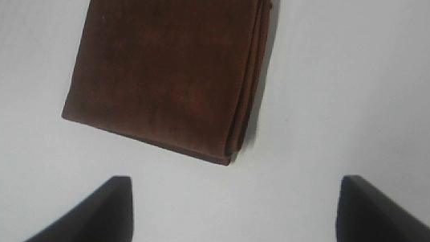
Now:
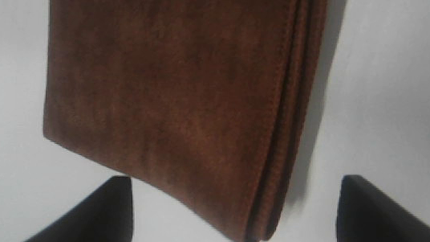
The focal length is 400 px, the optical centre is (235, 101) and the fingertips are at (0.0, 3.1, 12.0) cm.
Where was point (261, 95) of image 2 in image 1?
[234, 71]
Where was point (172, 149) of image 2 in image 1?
[173, 110]
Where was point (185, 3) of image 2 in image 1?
[189, 23]
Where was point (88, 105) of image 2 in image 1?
[109, 89]
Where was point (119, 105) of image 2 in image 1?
[135, 87]
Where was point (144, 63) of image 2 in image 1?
[157, 59]
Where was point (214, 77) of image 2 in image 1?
[205, 64]
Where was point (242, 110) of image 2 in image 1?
[222, 81]
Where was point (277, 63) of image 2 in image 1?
[243, 54]
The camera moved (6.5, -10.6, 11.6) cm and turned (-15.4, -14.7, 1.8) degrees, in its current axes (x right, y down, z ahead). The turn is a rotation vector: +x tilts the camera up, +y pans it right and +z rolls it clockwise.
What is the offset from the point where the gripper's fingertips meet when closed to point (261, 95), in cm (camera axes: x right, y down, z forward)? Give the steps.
In image 1: (234, 71)
Lens distortion: small
Corrected for the turn = (234, 71) rotated by (15.4, 14.7, -1.8) degrees = (340, -47)
Disparity in y = -47 - 95 = -142 px
Pixels from centre = -47 - 101 = -148 px
Depth = (focal length * move down - pixels from centre * move ahead) / disparity = (400 * (-10.6) - (-148) * 11.6) / (-142) = (-4240 - (-1716.8)) / (-142) = -2523.2 / (-142) = 17.8 cm
Right of the camera = (x - centre x) * depth / focal length = (261 - 235) * 17.8 / 400 = 1.2 cm
Down from the camera = (y - centre y) * depth / focal length = (95 - 101) * 17.8 / 400 = -0.3 cm
From the fingertips = (right, down, depth) - fingertips = (1.2, -0.3, 17.8) - (0.0, 3.1, 12.0) = (1.2, -3.4, 5.8) cm
Is that point where the fingertips would close? no
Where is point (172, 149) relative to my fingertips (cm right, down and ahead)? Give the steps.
In image 1: (173, 110)
Lens distortion: small
Corrected for the turn = (173, 110) rotated by (15.4, 14.7, -1.8) degrees = (275, 1)
Disparity in y = 1 - 149 = -148 px
Pixels from centre = 1 - 101 = -100 px
Depth = (focal length * move down - pixels from centre * move ahead) / disparity = (400 * (-10.6) - (-100) * 11.6) / (-148) = (-4240 - (-1160)) / (-148) = -3080 / (-148) = 20.8 cm
Right of the camera = (x - centre x) * depth / focal length = (172 - 235) * 20.8 / 400 = -3.3 cm
Down from the camera = (y - centre y) * depth / focal length = (149 - 101) * 20.8 / 400 = 2.5 cm
From the fingertips = (right, down, depth) - fingertips = (-3.3, 2.5, 20.8) - (0.0, 3.1, 12.0) = (-3.3, -0.6, 8.8) cm
Is that point where the fingertips would close? no
